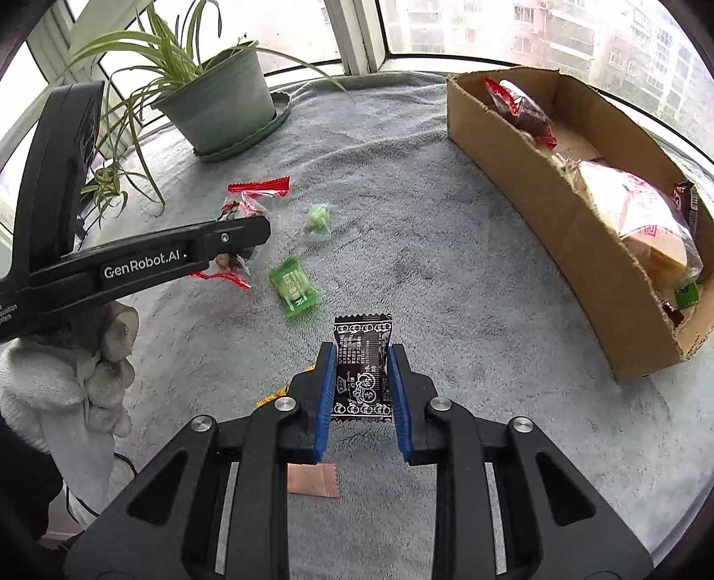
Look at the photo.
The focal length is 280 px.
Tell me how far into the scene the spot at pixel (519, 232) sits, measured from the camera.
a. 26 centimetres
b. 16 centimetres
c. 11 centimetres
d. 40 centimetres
b

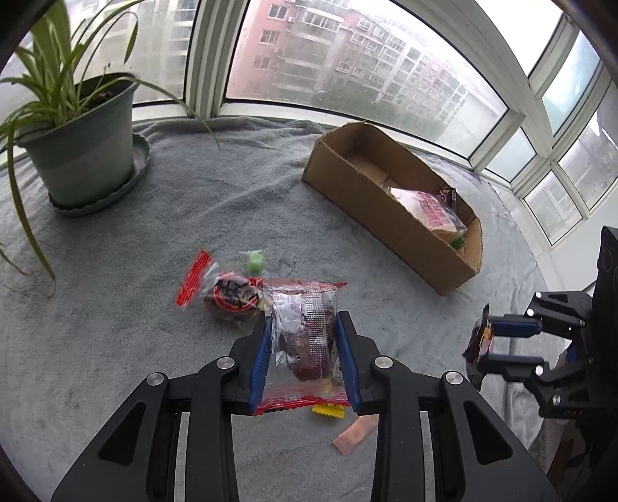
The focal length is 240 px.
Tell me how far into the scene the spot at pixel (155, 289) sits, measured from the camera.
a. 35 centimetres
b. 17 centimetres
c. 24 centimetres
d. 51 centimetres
b

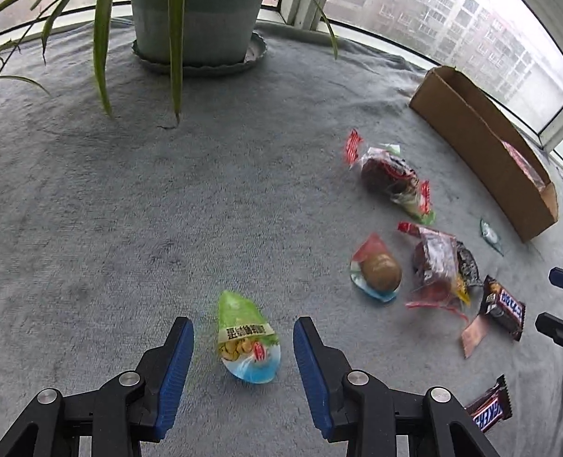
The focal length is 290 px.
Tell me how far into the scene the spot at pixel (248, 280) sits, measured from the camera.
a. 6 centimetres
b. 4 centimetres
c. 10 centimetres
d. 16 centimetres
d

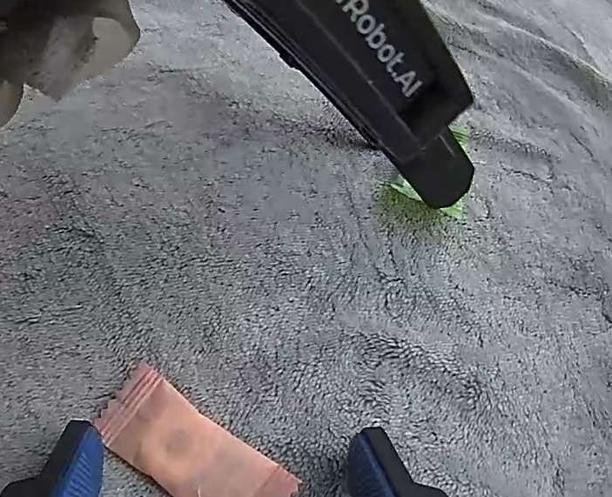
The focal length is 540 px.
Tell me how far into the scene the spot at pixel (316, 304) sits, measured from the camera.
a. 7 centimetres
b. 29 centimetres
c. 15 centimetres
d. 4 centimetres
c

